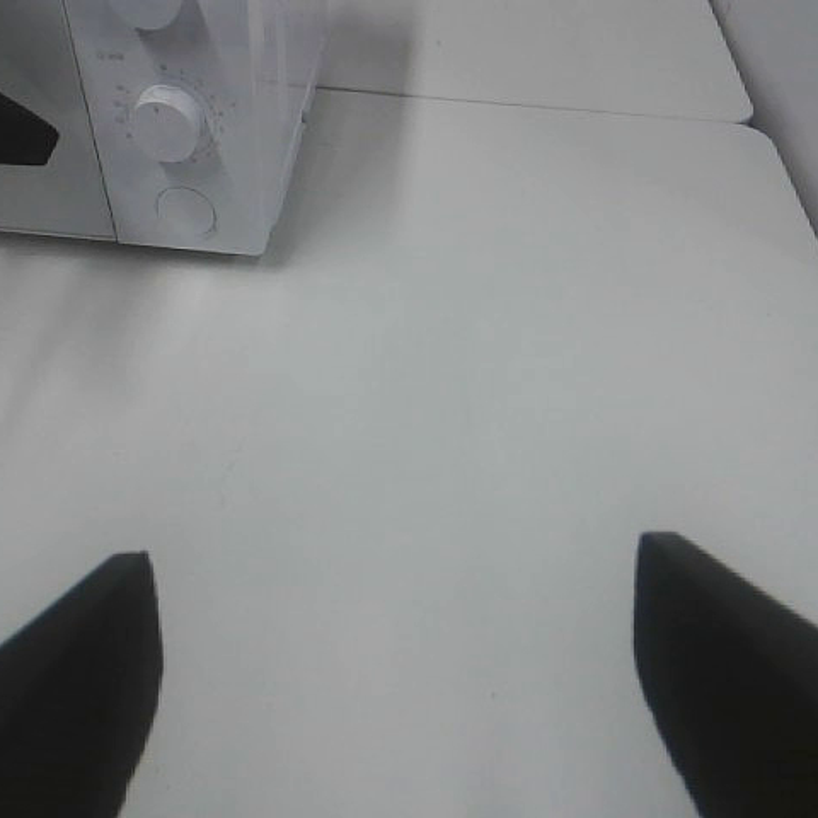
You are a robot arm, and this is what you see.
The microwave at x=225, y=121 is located 400 mm from the end effector's fingertips.
